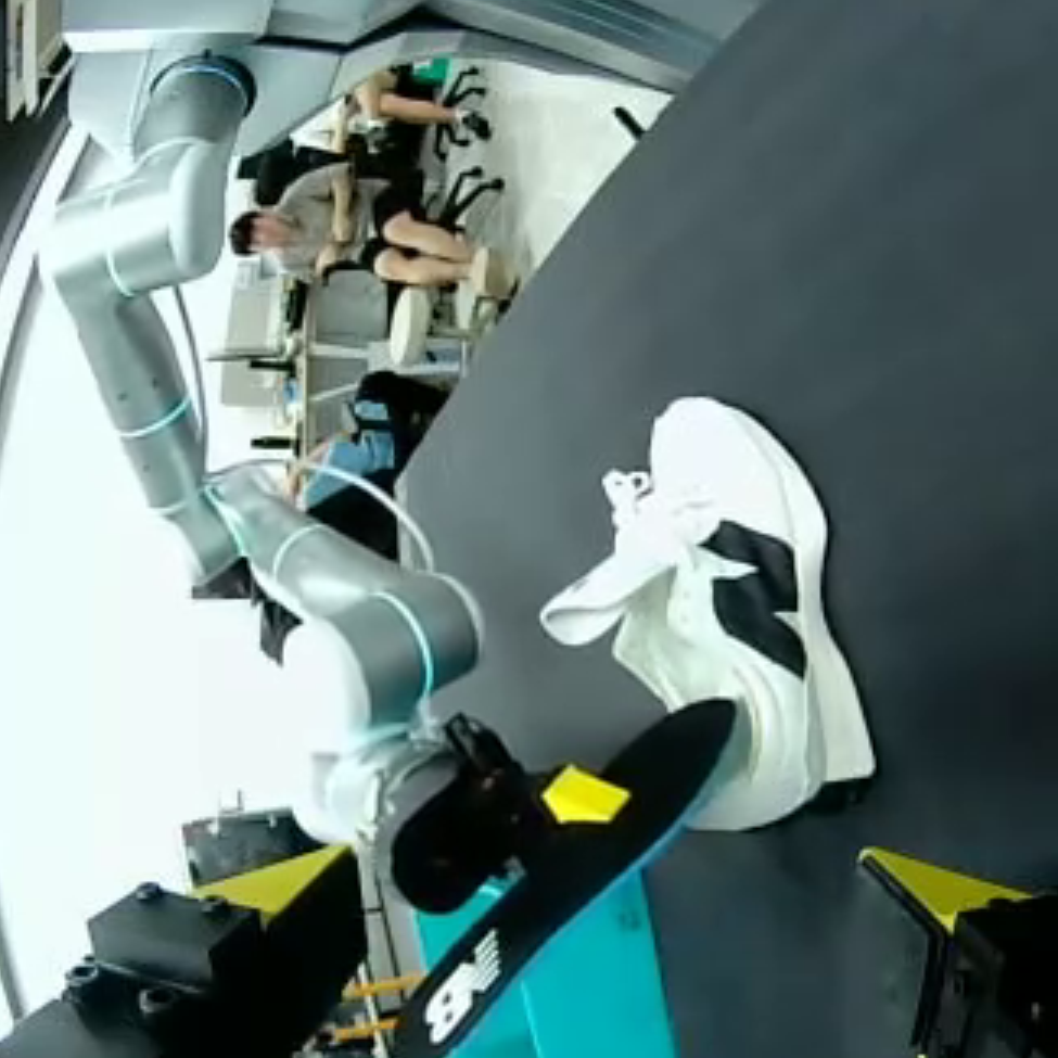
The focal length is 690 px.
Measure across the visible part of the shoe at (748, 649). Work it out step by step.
Real span ≈ 25.0 cm
Edges: (615, 473), (847, 779)
Span in the image = sqrt((847 - 615)^2 + (779 - 473)^2) = 384 px
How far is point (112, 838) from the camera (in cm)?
238.3
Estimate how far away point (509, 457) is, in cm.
82.5
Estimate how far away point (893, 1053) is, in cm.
36.2
